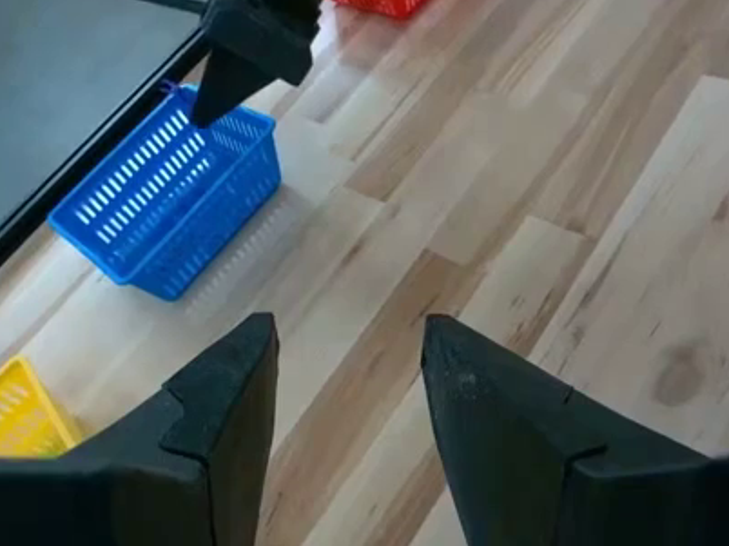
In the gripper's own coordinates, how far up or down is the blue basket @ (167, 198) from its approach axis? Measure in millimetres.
Down by 76 mm.
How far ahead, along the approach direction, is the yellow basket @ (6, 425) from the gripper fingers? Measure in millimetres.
212 mm.
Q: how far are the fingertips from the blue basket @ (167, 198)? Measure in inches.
15.6 in.
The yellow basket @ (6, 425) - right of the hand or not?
No.
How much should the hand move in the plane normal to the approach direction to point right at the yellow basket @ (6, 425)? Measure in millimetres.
Left by 199 mm, then down by 181 mm.
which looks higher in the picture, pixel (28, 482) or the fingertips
The fingertips.
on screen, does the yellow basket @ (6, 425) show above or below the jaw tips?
Below.
